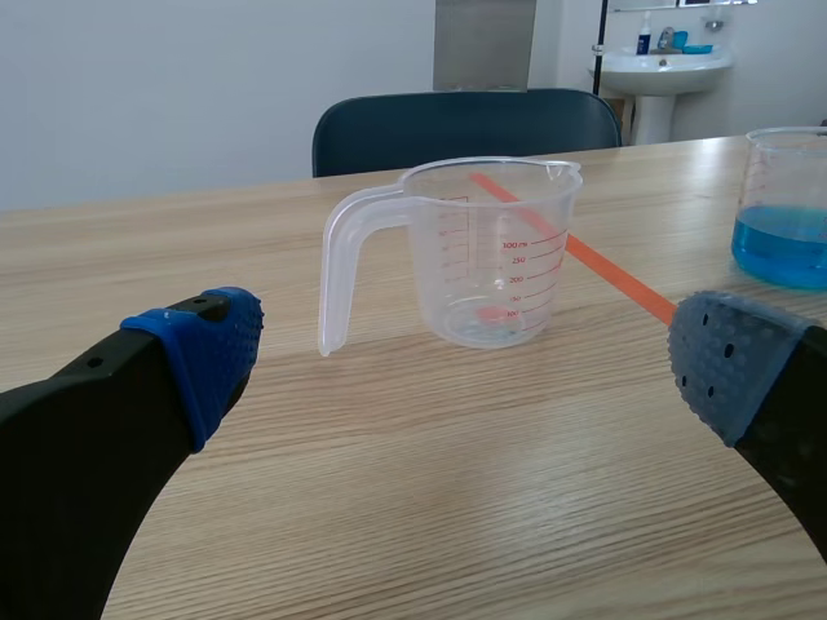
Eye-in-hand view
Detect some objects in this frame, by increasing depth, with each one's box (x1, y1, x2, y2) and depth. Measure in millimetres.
1. clear plastic measuring cup: [319, 158, 583, 355]; 234 mm
2. beaker with blue liquid: [733, 128, 827, 289]; 311 mm
3. orange stirring stick: [470, 173, 676, 326]; 321 mm
4. dark blue chair: [313, 89, 622, 177]; 724 mm
5. white pedestal sink: [601, 48, 733, 145]; 2025 mm
6. chrome faucet: [651, 27, 682, 56]; 2202 mm
7. soap bottle: [637, 10, 651, 56]; 2233 mm

